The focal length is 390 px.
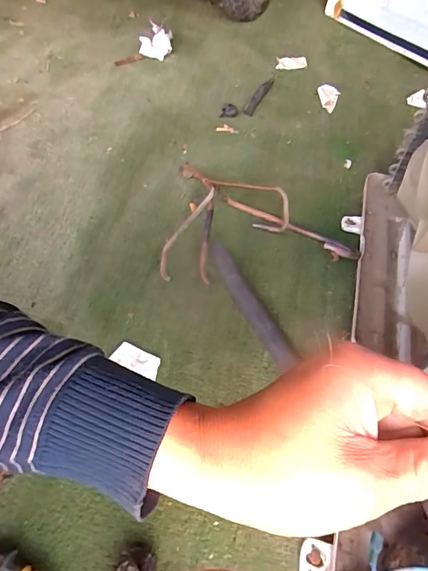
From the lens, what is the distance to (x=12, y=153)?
89.9 centimetres

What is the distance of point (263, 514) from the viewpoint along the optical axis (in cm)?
18.0

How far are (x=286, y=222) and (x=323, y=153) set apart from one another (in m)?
0.311

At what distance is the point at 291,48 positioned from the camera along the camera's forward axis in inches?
46.52

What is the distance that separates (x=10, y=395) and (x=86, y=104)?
3.239 feet

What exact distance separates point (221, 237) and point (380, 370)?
59.1 cm

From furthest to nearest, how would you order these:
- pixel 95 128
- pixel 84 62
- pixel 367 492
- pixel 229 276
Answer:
1. pixel 84 62
2. pixel 95 128
3. pixel 229 276
4. pixel 367 492

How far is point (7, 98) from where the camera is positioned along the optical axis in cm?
100.0

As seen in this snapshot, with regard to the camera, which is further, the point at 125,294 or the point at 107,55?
the point at 107,55

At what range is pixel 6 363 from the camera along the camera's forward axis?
0.209m

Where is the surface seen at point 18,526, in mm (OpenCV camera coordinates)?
(-238, 292, 500)

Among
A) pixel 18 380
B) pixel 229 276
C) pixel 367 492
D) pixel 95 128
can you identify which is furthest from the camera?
pixel 95 128

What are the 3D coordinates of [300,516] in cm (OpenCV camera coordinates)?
(3.8, 10.0, 17.4)

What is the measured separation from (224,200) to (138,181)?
0.207 m

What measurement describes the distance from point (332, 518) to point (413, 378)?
7.2 cm

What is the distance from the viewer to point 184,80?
1.055 m

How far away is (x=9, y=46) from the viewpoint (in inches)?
47.33

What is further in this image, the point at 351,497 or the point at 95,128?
the point at 95,128

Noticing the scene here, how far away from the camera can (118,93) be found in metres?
1.025

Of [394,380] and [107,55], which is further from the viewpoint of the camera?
[107,55]

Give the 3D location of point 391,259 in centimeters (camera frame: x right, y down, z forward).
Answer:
(32.0, -4.7, 68.8)

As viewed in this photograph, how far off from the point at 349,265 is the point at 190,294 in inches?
11.49

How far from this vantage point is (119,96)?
40.00 inches
